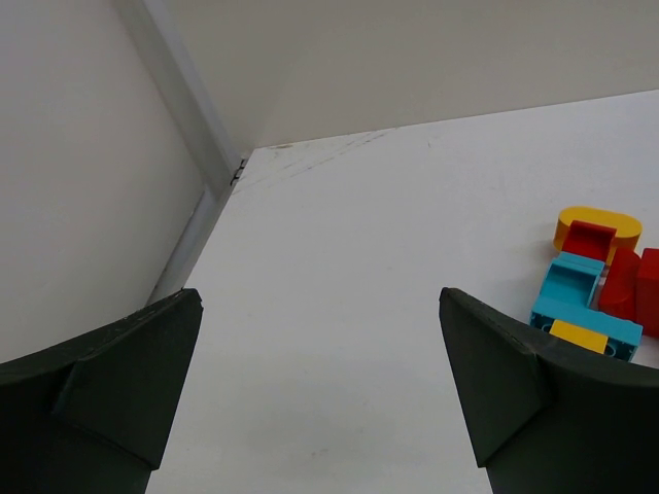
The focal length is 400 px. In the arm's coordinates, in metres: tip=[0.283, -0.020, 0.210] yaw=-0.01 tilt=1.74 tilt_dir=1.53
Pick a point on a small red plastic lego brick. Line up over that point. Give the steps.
Small red plastic lego brick: pixel (589, 239)
Spot straight below the gripper: (392, 487)
Error right in the image ≈ 0.185 m
Error up in the image ≈ 0.148 m
Image right, in the arm's axes = (cos(yaw), sin(yaw)) = (cos(-0.01), sin(-0.01)) = (1.000, -0.010)
Image up, in the arm's axes = (-sin(yaw), cos(yaw)) = (0.010, 1.000)
Move = error right × image right + error up × image up = 0.185 × (1.000, -0.010) + 0.148 × (0.010, 1.000) = (0.186, 0.146) m
Goal = tip + move = (0.283, -0.020) + (0.186, 0.146) = (0.469, 0.126) m
Distance to move = √(0.186² + 0.146²) = 0.236 m
Lined up to begin with (within 0.02 m)? 0.236 ≥ 0.02, so no
